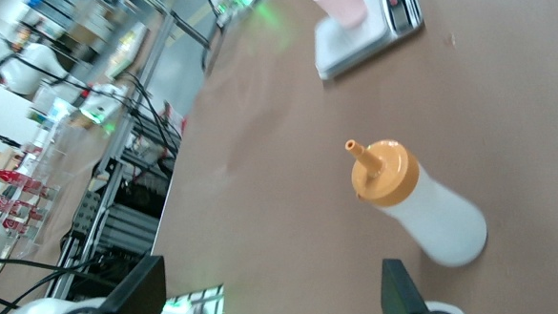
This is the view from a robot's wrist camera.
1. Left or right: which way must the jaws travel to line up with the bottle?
right
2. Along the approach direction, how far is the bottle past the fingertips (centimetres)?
approx. 13.6cm
